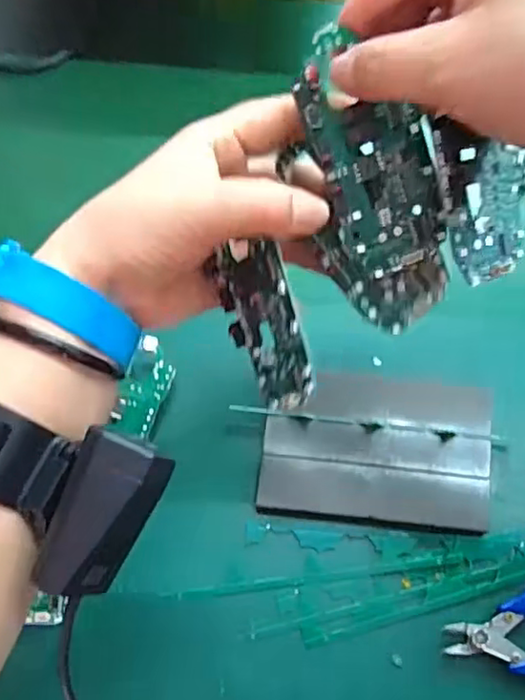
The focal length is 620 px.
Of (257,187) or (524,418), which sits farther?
(524,418)

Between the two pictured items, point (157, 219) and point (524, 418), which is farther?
point (524, 418)

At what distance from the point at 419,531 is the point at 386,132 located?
0.757 feet

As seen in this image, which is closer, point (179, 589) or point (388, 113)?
point (388, 113)

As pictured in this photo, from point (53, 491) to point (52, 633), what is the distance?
15.6 centimetres

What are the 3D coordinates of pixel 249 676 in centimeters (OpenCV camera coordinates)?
(-0.8, 19.4, 33.8)

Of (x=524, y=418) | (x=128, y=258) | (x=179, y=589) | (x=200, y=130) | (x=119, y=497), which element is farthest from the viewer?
(x=524, y=418)

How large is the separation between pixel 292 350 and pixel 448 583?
19.6 centimetres

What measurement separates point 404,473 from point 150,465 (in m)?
0.207

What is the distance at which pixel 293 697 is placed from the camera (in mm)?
332

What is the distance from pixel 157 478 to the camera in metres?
0.248

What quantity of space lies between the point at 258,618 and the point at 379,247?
223 millimetres

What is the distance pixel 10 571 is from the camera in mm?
246

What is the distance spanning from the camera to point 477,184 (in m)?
0.281

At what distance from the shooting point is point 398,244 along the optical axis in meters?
0.292

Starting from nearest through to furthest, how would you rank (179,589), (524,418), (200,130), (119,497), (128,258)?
(119,497) → (128,258) → (200,130) → (179,589) → (524,418)

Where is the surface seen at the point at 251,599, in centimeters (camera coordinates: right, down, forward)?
(-0.7, 15.4, 36.1)

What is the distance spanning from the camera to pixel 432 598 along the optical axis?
14.13 inches

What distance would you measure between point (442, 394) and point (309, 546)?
14.3 cm

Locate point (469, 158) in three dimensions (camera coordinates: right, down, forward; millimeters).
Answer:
(87, -76, 277)

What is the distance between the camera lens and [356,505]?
384mm

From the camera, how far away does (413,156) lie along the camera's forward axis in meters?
0.286

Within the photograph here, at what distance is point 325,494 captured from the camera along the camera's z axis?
15.22 inches
